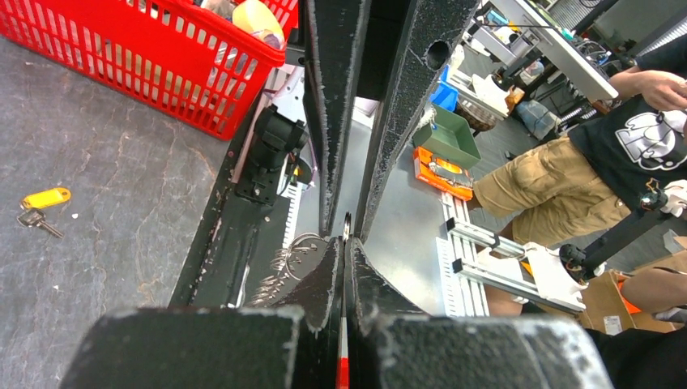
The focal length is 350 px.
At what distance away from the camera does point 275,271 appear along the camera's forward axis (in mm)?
563

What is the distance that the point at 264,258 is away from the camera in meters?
0.566

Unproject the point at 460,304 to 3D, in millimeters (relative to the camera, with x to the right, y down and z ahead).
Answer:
(234, 229, 732)

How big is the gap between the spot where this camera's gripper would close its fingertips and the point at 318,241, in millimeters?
489

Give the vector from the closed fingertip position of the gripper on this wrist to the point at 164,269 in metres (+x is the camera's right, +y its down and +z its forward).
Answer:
(-0.256, 0.085, 0.335)

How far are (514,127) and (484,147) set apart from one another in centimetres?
90.3

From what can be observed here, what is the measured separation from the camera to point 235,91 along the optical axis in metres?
0.555

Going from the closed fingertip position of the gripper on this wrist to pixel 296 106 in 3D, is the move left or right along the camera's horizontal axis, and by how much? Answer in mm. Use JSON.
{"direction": "left", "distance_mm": 80}

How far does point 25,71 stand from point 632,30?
5498 mm

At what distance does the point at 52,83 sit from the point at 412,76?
667 mm

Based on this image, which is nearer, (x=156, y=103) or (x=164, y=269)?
(x=164, y=269)

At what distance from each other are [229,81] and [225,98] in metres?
0.037

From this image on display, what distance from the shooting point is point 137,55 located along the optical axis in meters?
0.530

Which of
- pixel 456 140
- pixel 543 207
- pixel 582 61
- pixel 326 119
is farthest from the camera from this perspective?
pixel 543 207

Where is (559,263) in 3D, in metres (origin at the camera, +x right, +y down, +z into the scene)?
(0.523, 0.170, 0.864)

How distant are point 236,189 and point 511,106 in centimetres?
372.7

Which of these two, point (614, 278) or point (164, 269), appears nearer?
point (164, 269)

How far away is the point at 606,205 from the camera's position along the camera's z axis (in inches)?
47.08

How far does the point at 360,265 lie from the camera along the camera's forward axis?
104 mm

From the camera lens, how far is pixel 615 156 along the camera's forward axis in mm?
1150

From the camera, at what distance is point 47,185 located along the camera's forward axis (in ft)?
1.537

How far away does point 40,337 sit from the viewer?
0.382 metres

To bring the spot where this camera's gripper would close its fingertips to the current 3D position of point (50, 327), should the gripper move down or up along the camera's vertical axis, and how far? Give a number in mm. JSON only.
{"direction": "down", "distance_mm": 130}

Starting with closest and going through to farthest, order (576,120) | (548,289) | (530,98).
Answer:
(548,289)
(576,120)
(530,98)

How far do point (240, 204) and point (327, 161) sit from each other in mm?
498

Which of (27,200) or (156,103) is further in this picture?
(156,103)

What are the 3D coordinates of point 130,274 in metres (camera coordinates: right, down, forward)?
(-0.289, 0.105, 0.460)
